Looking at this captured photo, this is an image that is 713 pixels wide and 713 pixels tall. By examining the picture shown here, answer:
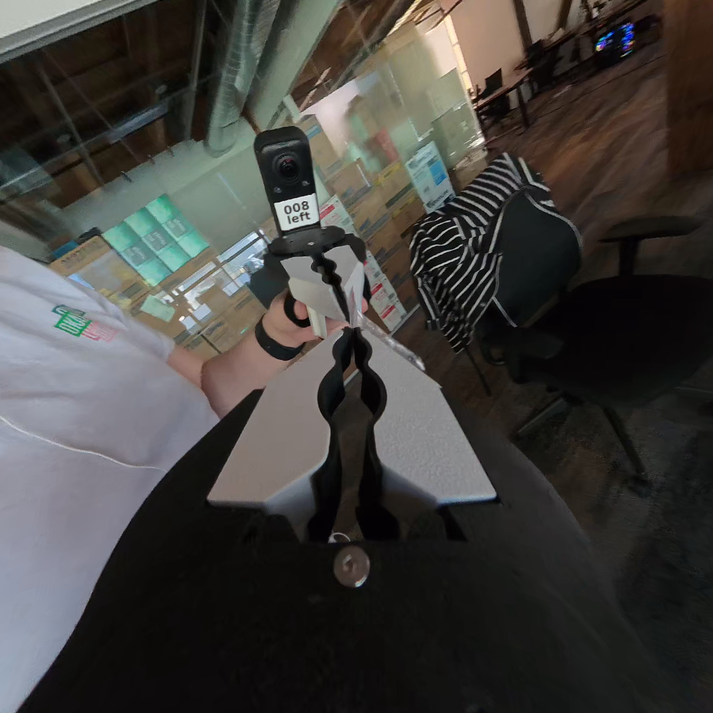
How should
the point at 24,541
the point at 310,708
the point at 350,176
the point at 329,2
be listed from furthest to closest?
the point at 329,2
the point at 350,176
the point at 24,541
the point at 310,708

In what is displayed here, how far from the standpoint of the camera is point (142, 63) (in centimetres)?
327.5

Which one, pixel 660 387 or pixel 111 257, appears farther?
pixel 111 257

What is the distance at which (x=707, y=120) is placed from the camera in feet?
5.915

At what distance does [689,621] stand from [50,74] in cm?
509.7

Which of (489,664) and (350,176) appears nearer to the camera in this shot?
(489,664)

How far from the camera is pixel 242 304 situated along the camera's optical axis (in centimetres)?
199.8

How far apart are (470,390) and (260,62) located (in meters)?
4.750

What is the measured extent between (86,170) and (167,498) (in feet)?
18.429

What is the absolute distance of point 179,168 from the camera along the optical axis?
14.881 feet

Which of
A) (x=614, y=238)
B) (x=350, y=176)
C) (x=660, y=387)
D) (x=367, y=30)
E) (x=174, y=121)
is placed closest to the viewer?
(x=660, y=387)

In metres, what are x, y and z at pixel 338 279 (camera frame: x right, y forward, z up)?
(-0.012, 0.216, 0.055)

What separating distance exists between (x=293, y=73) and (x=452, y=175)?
263.5cm

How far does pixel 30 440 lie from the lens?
0.682 feet

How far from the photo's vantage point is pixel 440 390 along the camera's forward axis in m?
0.096

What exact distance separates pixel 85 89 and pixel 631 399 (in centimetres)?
501.8

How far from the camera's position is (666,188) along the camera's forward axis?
2.026 m

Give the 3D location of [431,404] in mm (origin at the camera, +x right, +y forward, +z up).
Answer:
(23, 90, -14)

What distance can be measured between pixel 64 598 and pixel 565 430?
4.908 ft

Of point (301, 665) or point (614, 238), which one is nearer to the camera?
point (301, 665)

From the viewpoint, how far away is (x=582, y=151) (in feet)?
10.789

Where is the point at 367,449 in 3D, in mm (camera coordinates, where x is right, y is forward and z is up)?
(3, 78, -24)

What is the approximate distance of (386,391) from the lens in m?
0.095
